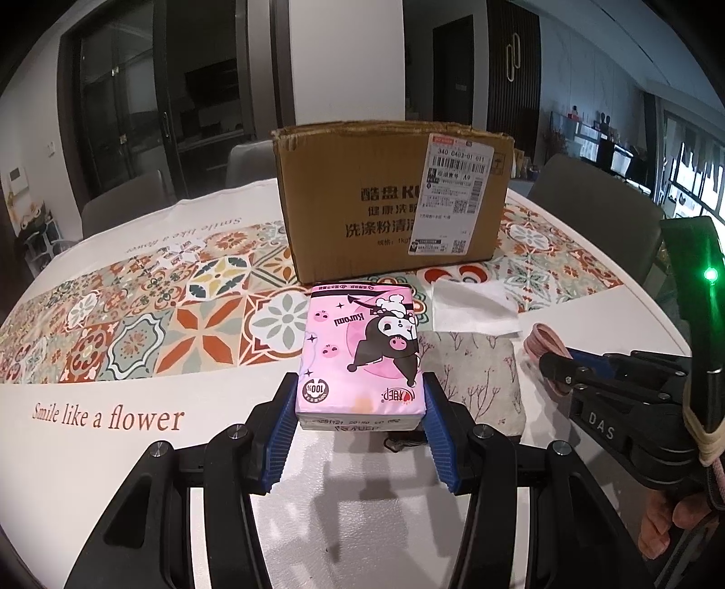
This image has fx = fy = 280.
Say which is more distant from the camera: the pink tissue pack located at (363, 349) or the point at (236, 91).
The point at (236, 91).

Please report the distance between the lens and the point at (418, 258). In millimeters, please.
289 millimeters.

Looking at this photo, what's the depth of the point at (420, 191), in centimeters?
23.7 centimeters.

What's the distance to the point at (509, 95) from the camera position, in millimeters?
1733 millimeters.

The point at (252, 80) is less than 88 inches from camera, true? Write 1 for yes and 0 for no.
1

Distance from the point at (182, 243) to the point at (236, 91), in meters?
3.475 meters.

